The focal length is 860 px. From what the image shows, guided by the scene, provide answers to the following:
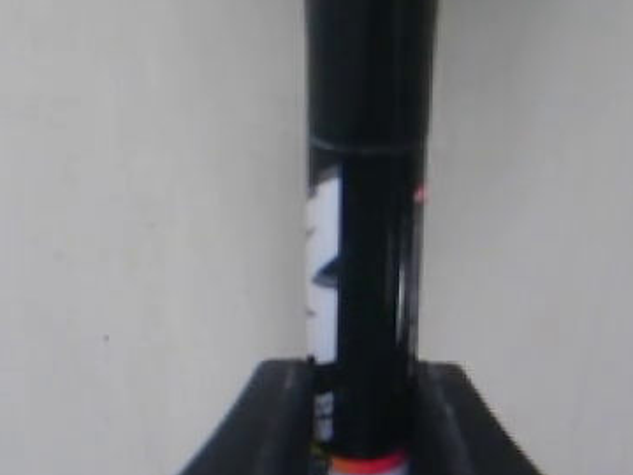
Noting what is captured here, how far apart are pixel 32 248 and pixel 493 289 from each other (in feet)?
0.267

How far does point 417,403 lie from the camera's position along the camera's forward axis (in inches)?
4.13

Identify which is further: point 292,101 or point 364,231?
point 292,101

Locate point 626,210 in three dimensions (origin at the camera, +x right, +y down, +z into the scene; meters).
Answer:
(0.052, -0.005, 0.142)

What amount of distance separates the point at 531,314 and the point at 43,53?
93 mm

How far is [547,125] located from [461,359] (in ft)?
0.151

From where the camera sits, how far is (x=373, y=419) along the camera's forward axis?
10.7 cm

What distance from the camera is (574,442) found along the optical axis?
6.39 inches

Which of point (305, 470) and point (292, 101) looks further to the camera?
point (292, 101)

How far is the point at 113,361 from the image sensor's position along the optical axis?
0.542 ft

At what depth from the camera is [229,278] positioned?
155 mm

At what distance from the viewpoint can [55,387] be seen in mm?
169

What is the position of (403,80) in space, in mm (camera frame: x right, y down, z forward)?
(9, -17, 92)

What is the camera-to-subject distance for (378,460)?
11.0 centimetres

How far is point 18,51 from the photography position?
0.141m

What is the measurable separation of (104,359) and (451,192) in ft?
0.236

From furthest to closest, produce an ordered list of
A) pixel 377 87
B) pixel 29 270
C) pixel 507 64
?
pixel 29 270
pixel 507 64
pixel 377 87

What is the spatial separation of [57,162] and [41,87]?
13 mm

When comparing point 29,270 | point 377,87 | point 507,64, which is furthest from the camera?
point 29,270

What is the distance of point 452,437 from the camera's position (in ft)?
0.310

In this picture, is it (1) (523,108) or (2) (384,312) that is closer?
(2) (384,312)

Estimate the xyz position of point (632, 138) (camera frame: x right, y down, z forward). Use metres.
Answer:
(0.051, -0.016, 0.137)

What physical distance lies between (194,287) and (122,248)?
0.56 inches
